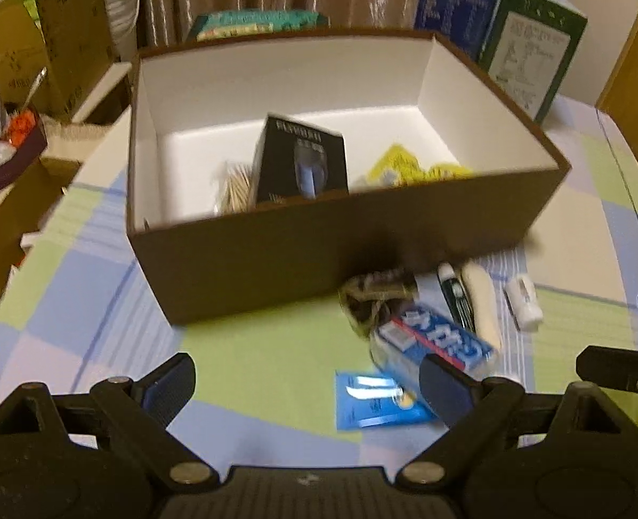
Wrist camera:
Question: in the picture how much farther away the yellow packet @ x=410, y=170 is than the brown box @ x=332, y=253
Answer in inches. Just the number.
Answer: 5.1

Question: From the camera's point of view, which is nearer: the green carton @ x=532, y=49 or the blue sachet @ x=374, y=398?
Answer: blue sachet

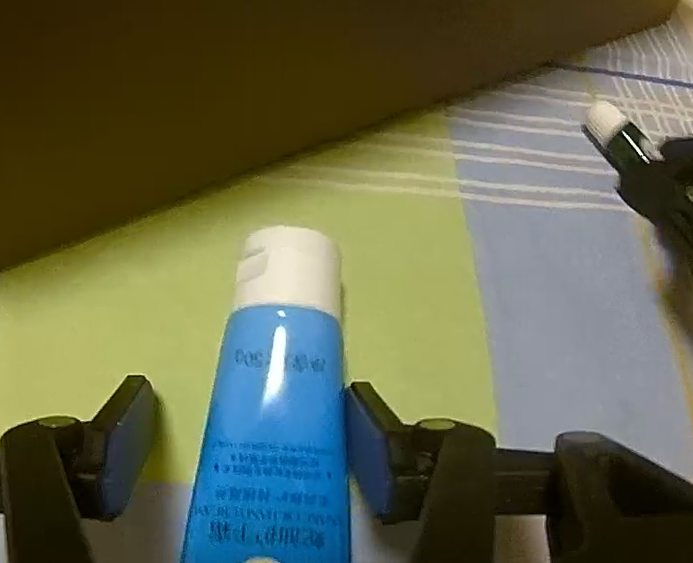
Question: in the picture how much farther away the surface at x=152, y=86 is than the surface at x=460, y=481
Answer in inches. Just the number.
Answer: 2.4

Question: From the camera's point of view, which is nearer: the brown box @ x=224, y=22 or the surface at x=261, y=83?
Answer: brown box @ x=224, y=22

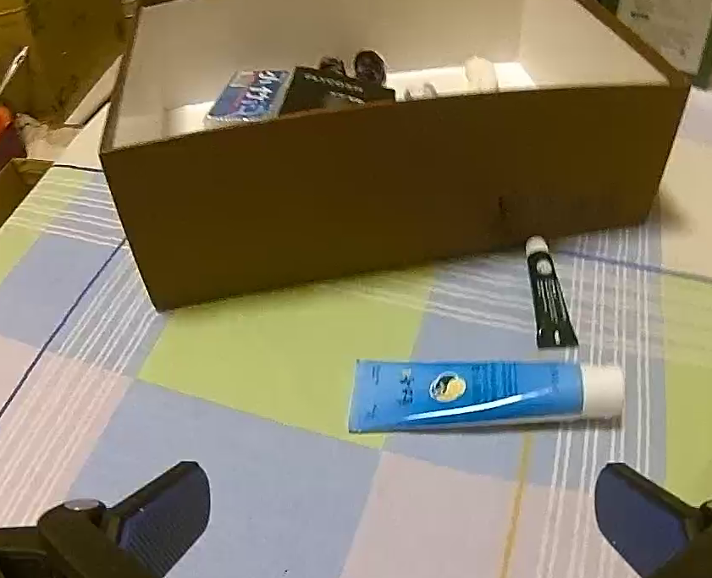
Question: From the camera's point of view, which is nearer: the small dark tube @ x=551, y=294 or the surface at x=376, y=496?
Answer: surface at x=376, y=496

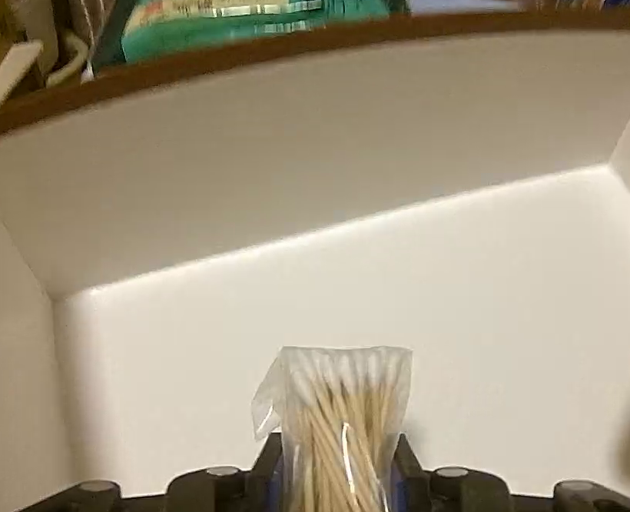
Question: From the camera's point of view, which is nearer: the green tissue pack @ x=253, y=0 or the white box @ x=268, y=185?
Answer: white box

